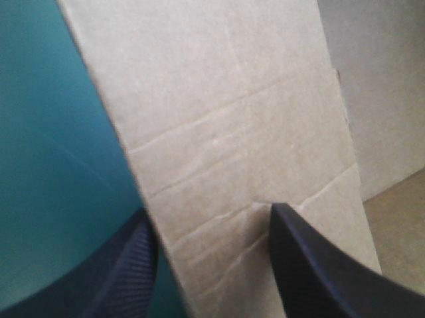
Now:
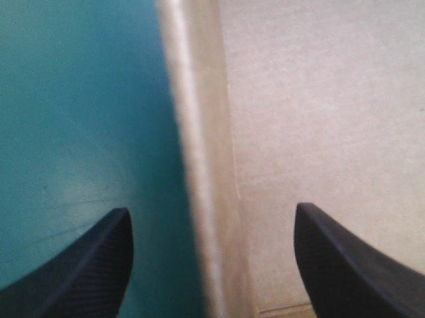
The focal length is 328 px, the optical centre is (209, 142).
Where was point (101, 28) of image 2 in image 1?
[86, 105]
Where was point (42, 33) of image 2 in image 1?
[52, 110]
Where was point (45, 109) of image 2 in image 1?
[52, 151]
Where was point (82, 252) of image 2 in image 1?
on the gripper
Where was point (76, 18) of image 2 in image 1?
[72, 102]
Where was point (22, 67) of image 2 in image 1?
[40, 128]
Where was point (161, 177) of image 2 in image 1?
[122, 184]
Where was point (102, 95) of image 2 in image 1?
[86, 140]
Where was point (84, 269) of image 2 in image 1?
on the gripper
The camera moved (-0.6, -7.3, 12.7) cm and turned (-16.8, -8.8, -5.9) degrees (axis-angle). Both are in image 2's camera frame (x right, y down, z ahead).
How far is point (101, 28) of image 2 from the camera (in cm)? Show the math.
Match in image 1: (86, 105)
Lens distortion: small
With the camera's turn undone = (86, 105) rotated by (16.8, 8.8, 5.9) degrees = (143, -5)
Shift in x = 143 - 101 = 42 px
Pixels from centre = 143 - 209 = -66 px
Depth = (focal length * move right - pixels from centre * move ahead) / shift = (328 * (-0.6) - (-66) * 12.7) / 42 = (-196.8 - (-838.2)) / 42 = 641.4 / 42 = 15.3 cm
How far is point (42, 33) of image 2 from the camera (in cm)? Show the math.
Match in image 1: (52, 110)
Lens distortion: small
With the camera's turn undone = (52, 110) rotated by (16.8, 8.8, 5.9) degrees = (110, -2)
Shift in x = 110 - 42 = 68 px
Pixels from centre = 110 - 209 = -99 px
Depth = (focal length * move right - pixels from centre * move ahead) / shift = (328 * (-0.6) - (-99) * 12.7) / 68 = (-196.8 - (-1257.3)) / 68 = 1060.5 / 68 = 15.6 cm
